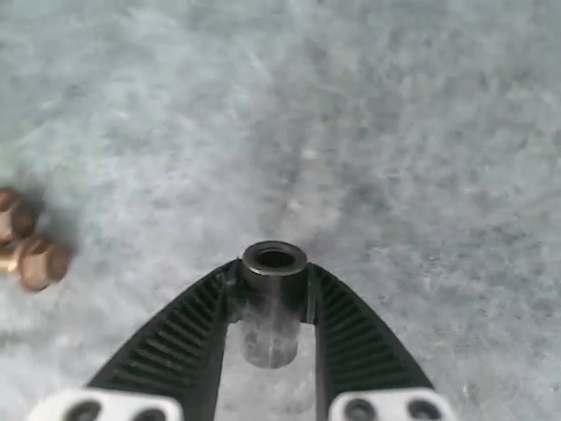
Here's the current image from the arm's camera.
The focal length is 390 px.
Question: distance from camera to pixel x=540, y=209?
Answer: Around 0.137 m

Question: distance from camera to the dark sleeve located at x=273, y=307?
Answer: Around 0.114 m

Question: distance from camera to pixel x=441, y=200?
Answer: Around 0.138 m

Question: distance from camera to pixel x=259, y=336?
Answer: Around 0.119 m

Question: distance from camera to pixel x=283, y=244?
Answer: Around 0.120 m

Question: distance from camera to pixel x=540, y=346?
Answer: Around 0.152 m

